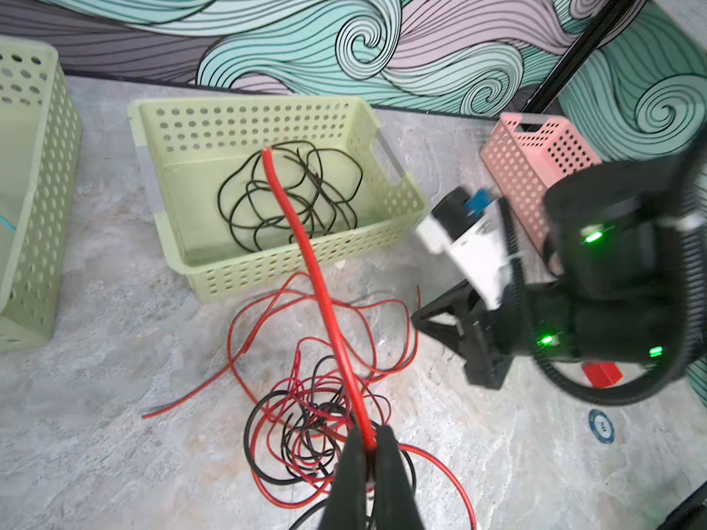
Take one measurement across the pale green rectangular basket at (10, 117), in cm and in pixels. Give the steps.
Real size ≈ 29.2 cm
Opposite edges: (11, 38), (11, 348)
Size in the image = 348 - 38 = 310 px
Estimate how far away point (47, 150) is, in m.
0.274
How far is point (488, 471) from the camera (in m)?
0.341
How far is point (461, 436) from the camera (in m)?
0.349
